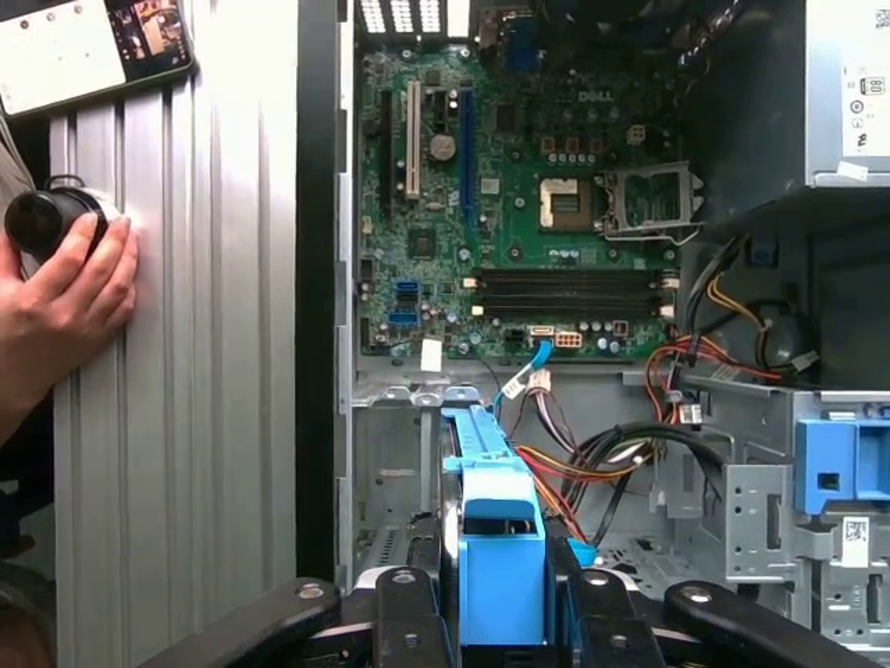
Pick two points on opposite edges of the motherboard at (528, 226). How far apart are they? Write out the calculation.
Actual span ≈ 23.1 cm
Endpoints: (527, 354), (530, 50)
Span in pixels = √((530 − 527)² + (354 − 50)²) = 304 px
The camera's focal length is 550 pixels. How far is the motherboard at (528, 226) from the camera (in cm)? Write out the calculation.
Distance from the camera = focal length × actual span / span in pixels = 550 × 23.1 / 304 = 41.8 cm
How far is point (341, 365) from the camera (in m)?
0.28
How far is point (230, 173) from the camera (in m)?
0.44
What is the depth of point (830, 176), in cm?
28.1
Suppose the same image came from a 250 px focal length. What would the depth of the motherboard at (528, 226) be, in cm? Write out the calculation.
Distance from the camera = focal length × actual span / span in pixels = 250 × 23.1 / 304 = 19.0 cm
